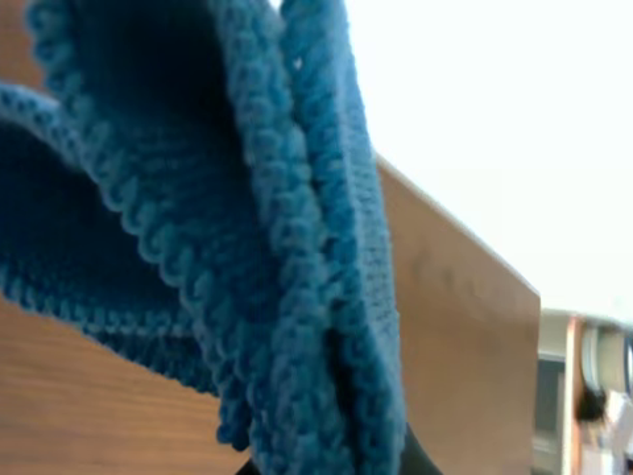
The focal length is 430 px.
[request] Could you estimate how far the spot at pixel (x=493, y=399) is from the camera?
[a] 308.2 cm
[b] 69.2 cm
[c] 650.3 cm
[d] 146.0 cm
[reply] b
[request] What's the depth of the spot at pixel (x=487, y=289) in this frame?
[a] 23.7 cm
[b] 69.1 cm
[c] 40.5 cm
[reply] b
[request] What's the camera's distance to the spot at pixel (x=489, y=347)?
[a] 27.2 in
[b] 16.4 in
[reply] a
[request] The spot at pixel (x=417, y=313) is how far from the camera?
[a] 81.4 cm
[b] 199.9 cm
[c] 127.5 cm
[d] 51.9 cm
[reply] d
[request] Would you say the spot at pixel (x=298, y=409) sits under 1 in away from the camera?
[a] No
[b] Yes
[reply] a
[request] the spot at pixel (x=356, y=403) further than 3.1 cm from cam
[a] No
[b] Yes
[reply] b
